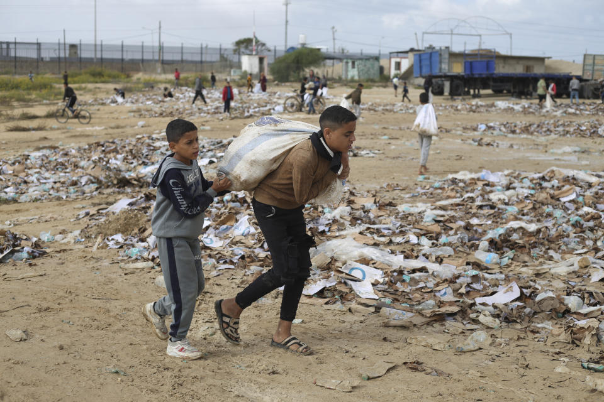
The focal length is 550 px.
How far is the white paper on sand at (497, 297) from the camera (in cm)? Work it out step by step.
Edges: (477, 304), (518, 285)
Actual span ≈ 36.0 cm
Apparent span = √((518 − 477)² + (304 − 285)²) = 45 px
Depth = focal length × actual span ÷ apparent span = 550 × 36.0 ÷ 45 = 440.0 cm
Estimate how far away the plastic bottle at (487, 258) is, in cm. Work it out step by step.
Edges: (474, 255), (499, 260)
Actual span ≈ 25.1 cm
Apparent span = √((499 − 474)² + (260 − 255)²) = 25 px
Depth = focal length × actual span ÷ apparent span = 550 × 25.1 ÷ 25 = 552.2 cm
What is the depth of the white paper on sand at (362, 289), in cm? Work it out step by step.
Edges: (346, 280), (378, 298)
Actual span ≈ 31.0 cm
Apparent span = √((378 − 346)² + (298 − 280)²) = 37 px
Depth = focal length × actual span ÷ apparent span = 550 × 31.0 ÷ 37 = 460.8 cm
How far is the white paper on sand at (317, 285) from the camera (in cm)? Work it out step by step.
Edges: (302, 293), (336, 280)
Actual span ≈ 31.3 cm
Apparent span = √((336 − 302)² + (293 − 280)²) = 36 px
Depth = focal length × actual span ÷ apparent span = 550 × 31.3 ÷ 36 = 478.2 cm
